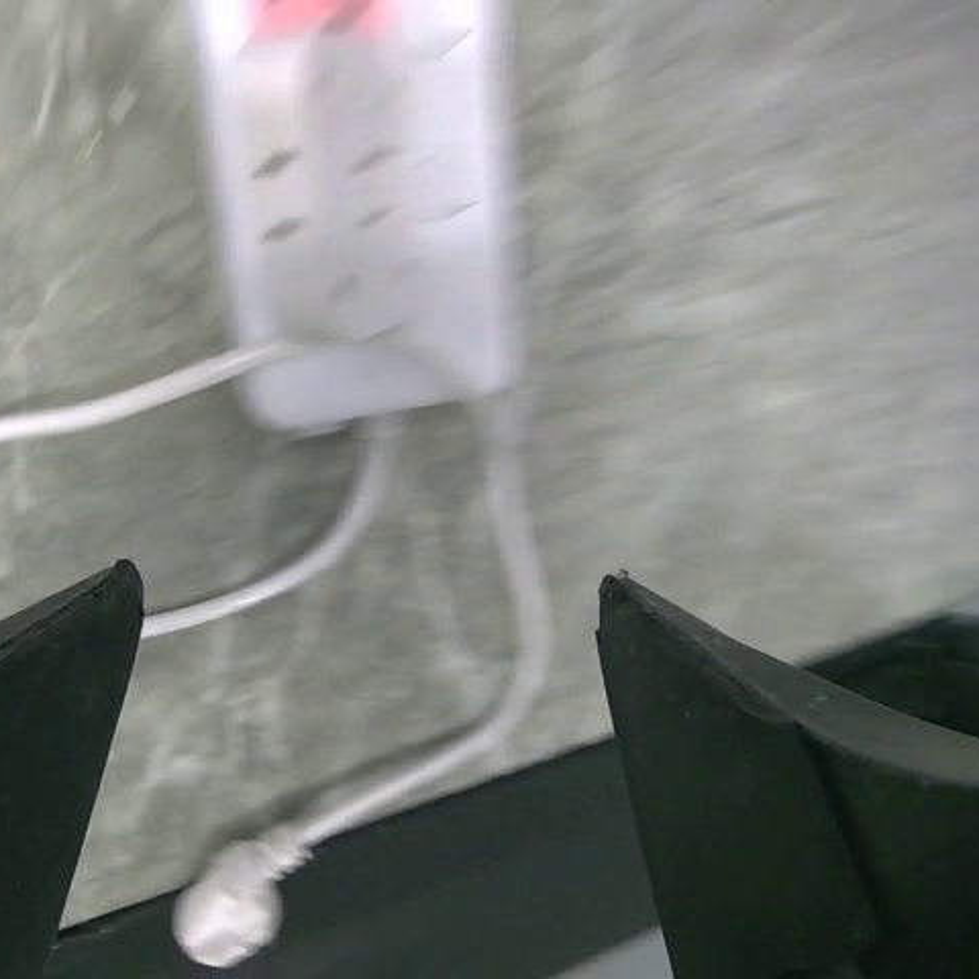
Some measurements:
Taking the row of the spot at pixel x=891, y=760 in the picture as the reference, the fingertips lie above it.
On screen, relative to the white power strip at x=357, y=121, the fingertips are lower.
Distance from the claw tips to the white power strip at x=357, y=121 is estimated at 130 mm.
